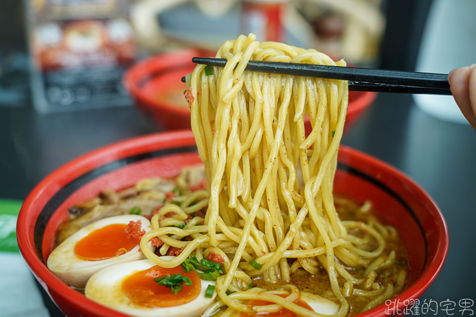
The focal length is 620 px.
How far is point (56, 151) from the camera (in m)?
0.472
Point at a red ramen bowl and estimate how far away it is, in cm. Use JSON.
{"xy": [170, 89], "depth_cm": 53.7}
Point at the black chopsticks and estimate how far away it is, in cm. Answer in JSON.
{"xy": [351, 75], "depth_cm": 28.2}
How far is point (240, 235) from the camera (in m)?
0.310
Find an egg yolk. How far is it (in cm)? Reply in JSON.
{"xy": [157, 292], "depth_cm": 28.7}
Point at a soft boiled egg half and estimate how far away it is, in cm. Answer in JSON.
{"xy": [96, 249], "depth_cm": 31.2}
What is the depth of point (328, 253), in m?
0.309
